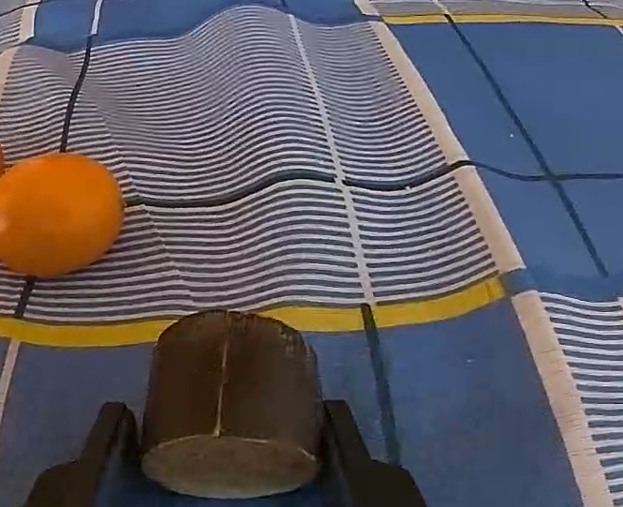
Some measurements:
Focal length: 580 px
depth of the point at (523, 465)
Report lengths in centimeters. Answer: 11.6
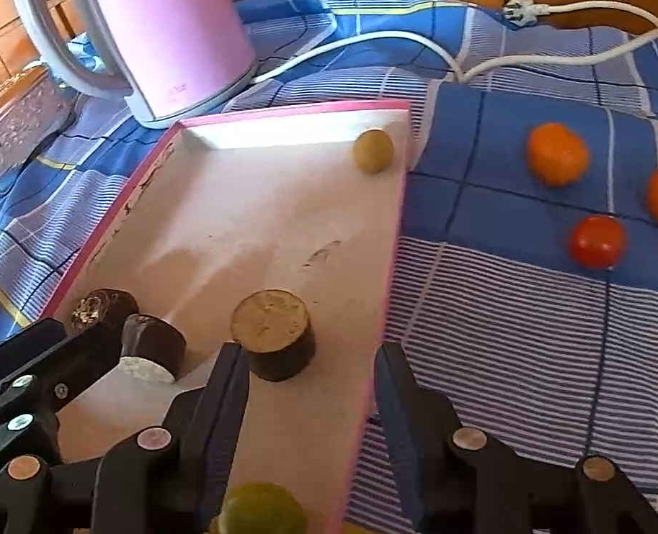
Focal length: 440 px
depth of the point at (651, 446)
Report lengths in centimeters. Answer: 13.9
